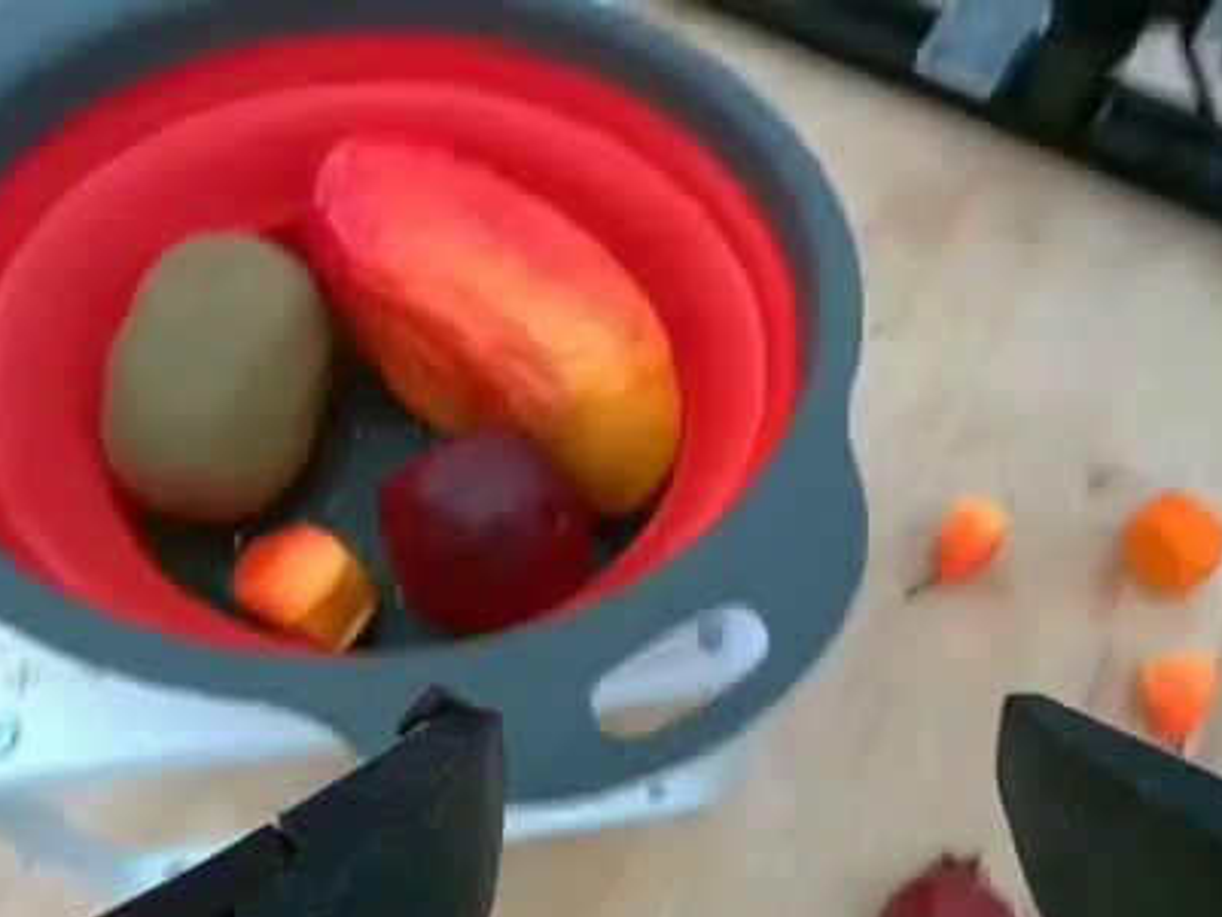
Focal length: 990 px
Would taping a card over the left half of the image leave the olive-brown oval toy fruit located at <217, 361> mostly uncovered?

no

Does the right side of the frame lie nearer to the olive-brown oval toy fruit located at <217, 361> than the left side does?

no

